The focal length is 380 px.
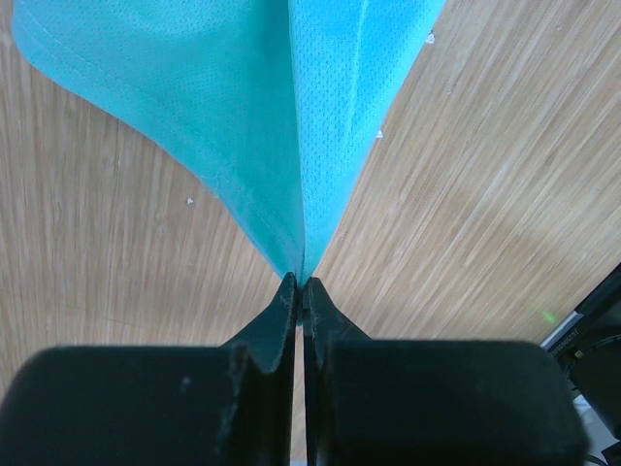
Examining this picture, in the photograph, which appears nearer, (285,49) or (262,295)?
(285,49)

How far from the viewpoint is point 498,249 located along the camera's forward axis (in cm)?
24.9

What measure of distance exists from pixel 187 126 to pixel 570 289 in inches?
11.39

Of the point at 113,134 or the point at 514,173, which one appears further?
the point at 514,173

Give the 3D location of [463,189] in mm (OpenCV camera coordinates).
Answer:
(87, -26, 218)

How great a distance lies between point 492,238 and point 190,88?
19.7 centimetres

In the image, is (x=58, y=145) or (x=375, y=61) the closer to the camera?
(x=375, y=61)

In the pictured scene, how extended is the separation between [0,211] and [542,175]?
0.293 meters

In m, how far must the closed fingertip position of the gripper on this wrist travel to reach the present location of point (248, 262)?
0.087

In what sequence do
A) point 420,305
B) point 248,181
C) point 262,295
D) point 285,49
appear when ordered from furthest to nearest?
point 420,305 → point 262,295 → point 248,181 → point 285,49

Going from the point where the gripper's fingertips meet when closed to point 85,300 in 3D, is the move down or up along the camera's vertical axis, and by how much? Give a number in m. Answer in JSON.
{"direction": "down", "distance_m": 0.022}

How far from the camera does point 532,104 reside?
0.192 meters

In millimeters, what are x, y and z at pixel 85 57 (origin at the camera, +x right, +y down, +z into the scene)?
(-89, -70, 149)

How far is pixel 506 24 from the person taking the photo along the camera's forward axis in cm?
16.8

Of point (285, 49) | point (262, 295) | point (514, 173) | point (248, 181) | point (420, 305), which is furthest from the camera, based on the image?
point (420, 305)

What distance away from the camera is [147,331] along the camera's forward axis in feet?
0.829

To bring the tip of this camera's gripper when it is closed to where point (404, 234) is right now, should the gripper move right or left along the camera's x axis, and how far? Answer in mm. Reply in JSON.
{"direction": "right", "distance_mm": 60}

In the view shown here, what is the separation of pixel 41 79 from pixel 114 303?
133 mm

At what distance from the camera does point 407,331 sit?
0.287m

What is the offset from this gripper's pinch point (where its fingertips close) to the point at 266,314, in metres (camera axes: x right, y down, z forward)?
(-0.009, 0.003, -0.048)

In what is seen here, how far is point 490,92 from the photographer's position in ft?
0.610

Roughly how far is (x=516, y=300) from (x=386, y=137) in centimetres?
17.6

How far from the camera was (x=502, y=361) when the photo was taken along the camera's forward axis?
0.109ft

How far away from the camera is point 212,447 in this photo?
0.094ft

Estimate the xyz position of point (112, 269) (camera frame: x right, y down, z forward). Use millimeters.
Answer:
(-115, 20, 219)

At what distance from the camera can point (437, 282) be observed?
10.22 inches

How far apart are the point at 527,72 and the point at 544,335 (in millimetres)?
229
